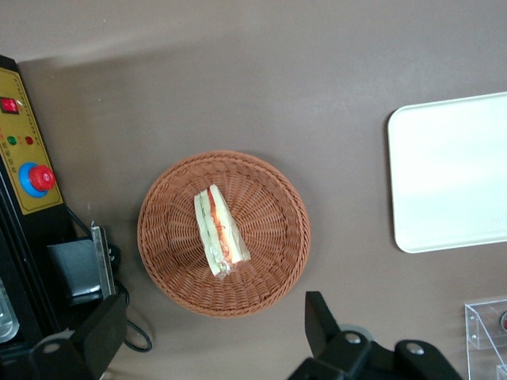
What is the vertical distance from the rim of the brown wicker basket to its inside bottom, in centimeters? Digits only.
4.5
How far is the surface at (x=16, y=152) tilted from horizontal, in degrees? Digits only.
88
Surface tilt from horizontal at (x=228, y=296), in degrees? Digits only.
56
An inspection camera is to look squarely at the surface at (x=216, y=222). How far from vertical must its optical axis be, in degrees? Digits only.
40
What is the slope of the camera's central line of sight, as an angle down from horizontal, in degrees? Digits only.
80
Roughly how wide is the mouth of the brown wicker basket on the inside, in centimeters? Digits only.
27.5
